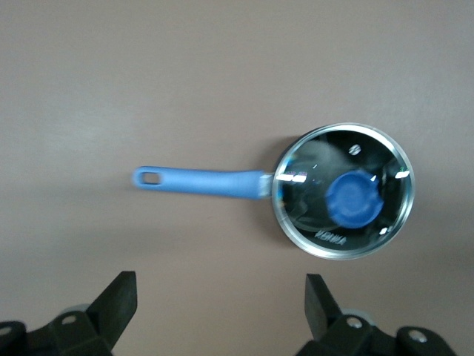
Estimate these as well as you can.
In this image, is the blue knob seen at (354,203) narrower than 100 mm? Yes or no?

yes

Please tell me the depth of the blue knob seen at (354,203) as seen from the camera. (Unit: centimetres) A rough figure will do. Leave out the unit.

32

